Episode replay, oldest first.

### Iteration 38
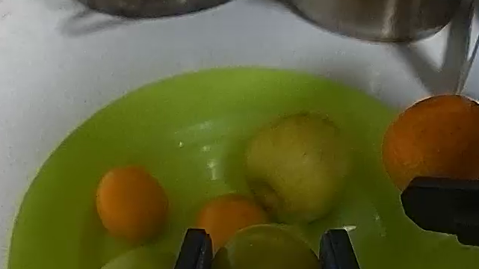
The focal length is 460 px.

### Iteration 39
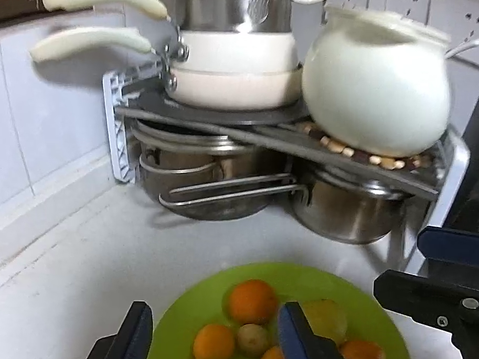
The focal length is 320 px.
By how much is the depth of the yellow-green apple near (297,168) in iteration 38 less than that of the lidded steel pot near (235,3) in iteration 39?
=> 8.0 cm.
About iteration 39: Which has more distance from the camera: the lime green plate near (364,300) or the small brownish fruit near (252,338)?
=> The lime green plate.
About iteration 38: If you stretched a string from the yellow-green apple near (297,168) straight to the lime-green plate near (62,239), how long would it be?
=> ~11.3 cm.
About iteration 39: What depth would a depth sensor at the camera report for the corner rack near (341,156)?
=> ~27.1 cm.
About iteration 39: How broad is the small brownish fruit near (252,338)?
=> ~2.6 cm.
